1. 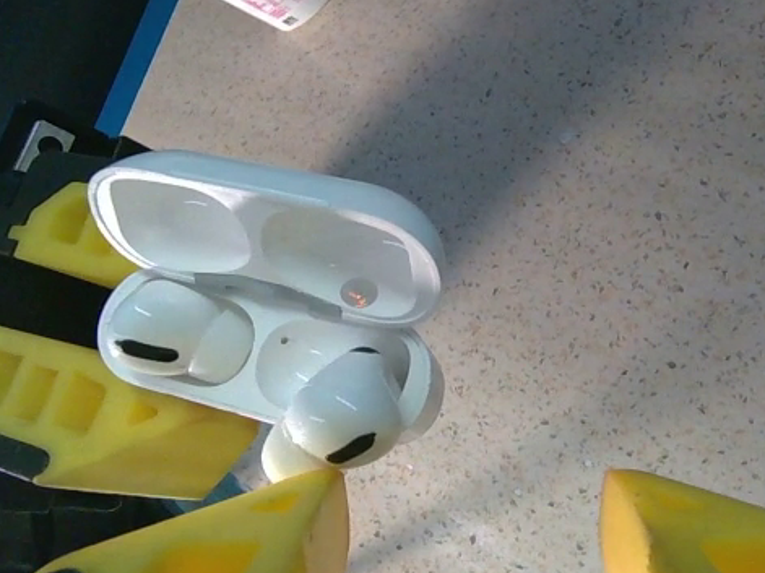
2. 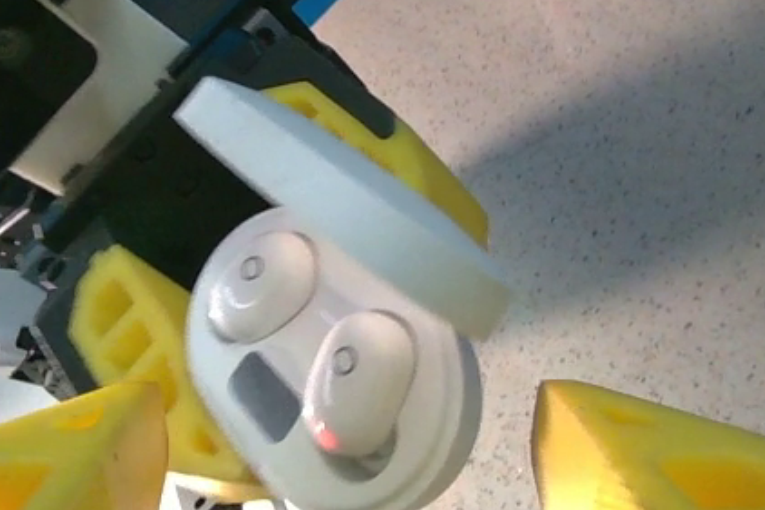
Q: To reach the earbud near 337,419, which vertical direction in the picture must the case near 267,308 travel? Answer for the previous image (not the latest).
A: down
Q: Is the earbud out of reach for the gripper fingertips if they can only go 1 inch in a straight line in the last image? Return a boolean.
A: false
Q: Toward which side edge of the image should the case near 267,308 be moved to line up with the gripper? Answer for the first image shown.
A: right
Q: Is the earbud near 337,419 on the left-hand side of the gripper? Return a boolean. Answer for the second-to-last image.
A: true
